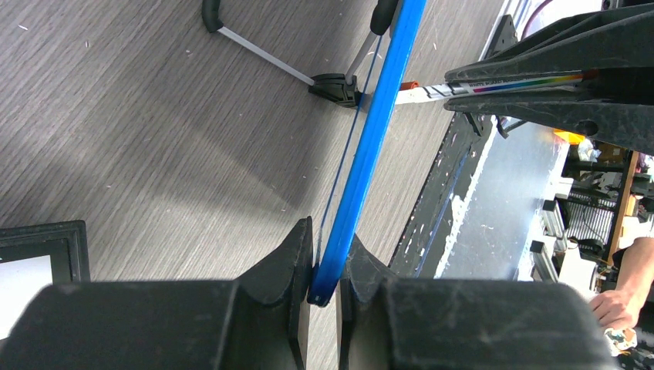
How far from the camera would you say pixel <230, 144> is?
240 mm
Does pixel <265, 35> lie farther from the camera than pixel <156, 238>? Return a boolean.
true
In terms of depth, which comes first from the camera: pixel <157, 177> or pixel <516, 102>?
pixel <516, 102>
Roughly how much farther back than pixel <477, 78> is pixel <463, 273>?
347 mm
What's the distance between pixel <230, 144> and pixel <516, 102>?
184 mm
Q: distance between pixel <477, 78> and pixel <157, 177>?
204 mm
